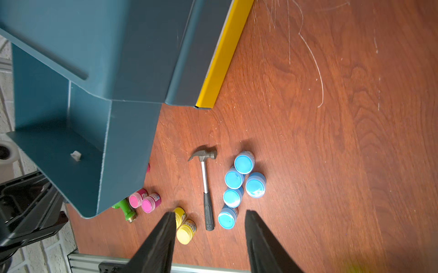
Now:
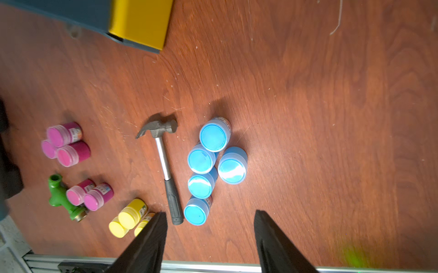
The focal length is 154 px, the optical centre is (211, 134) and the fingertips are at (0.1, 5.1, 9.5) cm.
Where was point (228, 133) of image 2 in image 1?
[253, 162]
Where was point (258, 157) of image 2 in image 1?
[274, 181]
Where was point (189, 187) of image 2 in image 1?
[224, 197]
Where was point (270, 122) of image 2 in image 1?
[282, 157]
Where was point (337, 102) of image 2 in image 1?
[326, 147]
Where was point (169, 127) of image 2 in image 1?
[212, 155]
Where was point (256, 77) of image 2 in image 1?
[272, 127]
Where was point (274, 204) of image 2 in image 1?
[286, 218]
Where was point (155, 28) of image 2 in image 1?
[212, 97]
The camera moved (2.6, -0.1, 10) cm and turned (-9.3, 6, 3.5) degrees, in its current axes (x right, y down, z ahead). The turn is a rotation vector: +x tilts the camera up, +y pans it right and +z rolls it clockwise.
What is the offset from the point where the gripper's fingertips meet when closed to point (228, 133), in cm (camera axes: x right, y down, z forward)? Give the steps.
In image 1: (253, 162)
Lens distortion: small
Without the rotation = (253, 162) rotated by (9.3, -6, -3.5) degrees = (236, 134)
Parallax in x = 236 - 228 = 8 px, too small to triangulate
Depth by eye ≈ 17.0 cm
Right of the camera = (x - centre x) × depth / focal length = (228 - 211) × 17.0 / 154 = 1.9 cm
Down from the camera = (y - centre y) × depth / focal length = (133 - 134) × 17.0 / 154 = -0.1 cm
From the fingertips = (right, down, depth) - fingertips = (1.9, -0.1, 17.0) - (0.1, 5.1, 9.5) = (1.8, -5.2, 7.5) cm
Between the fingers? no
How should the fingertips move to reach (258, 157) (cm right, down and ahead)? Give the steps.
In image 1: (274, 181)
Lens distortion: small
Without the rotation = (274, 181) rotated by (9.3, -6, -3.5) degrees = (256, 150)
Parallax in y = 150 - 157 = -7 px, too small to triangulate
Depth by eye ≈ 19.3 cm
Right of the camera = (x - centre x) × depth / focal length = (258 - 211) × 19.3 / 154 = 5.9 cm
Down from the camera = (y - centre y) × depth / focal length = (157 - 134) × 19.3 / 154 = 2.9 cm
From the fingertips = (right, down, depth) - fingertips = (5.9, 2.9, 19.3) - (0.1, 5.1, 9.5) = (5.8, -2.2, 9.8) cm
Between the fingers? no
